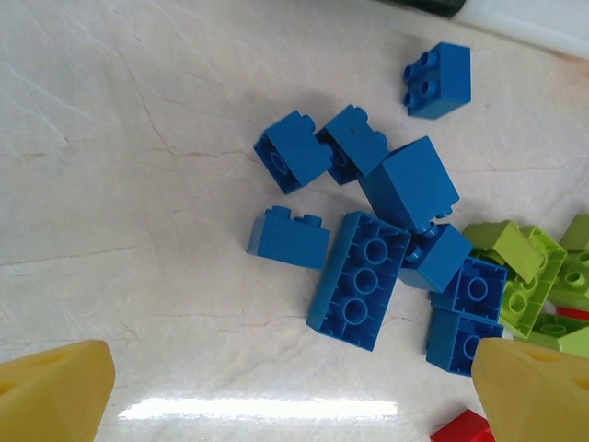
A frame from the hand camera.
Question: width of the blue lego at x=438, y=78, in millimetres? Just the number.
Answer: 37

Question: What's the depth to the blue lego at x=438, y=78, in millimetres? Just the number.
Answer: 192

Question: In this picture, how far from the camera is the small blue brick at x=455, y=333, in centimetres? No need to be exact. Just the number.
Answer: 19

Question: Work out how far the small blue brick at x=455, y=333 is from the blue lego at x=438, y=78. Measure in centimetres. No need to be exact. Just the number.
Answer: 14

